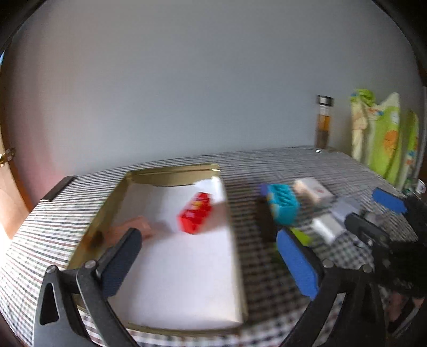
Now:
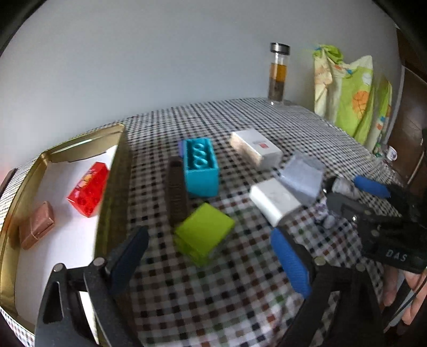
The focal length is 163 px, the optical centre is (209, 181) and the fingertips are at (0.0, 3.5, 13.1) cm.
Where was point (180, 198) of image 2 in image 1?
[271, 225]
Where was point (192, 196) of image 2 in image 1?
[276, 224]
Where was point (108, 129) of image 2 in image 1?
[200, 166]
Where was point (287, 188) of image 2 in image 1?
[337, 220]
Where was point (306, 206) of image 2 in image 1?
[347, 233]
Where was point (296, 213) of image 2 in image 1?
[341, 237]
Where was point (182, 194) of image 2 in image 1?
[270, 222]
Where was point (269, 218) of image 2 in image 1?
[325, 240]
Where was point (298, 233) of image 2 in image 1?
[342, 250]
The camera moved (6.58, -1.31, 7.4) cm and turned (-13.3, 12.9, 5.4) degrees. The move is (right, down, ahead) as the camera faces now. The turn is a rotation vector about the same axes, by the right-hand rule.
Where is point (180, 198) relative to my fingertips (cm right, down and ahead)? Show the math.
Same point in image 1: (271, 225)
Lens distortion: too large to triangulate
Depth ≈ 15.3 cm
Right of the camera = (x - centre x) × depth / focal length = (180 - 209) × 15.3 / 163 = -2.7 cm
Down from the camera = (y - centre y) × depth / focal length = (198 - 181) × 15.3 / 163 = 1.6 cm
From the fingertips = (right, down, depth) - fingertips = (-2.7, 1.6, 15.3) - (0.0, 3.5, 13.1) = (-2.7, -1.9, 2.2) cm
Between the fingers? no
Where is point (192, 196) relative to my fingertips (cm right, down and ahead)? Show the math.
Same point in image 1: (276, 224)
Lens distortion: too large to triangulate
Depth ≈ 16.5 cm
Right of the camera = (x - centre x) × depth / focal length = (192 - 209) × 16.5 / 163 = -1.7 cm
Down from the camera = (y - centre y) × depth / focal length = (196 - 181) × 16.5 / 163 = 1.5 cm
From the fingertips = (right, down, depth) - fingertips = (-1.7, 1.5, 16.5) - (0.0, 3.5, 13.1) = (-1.7, -2.0, 3.4) cm
Between the fingers? no
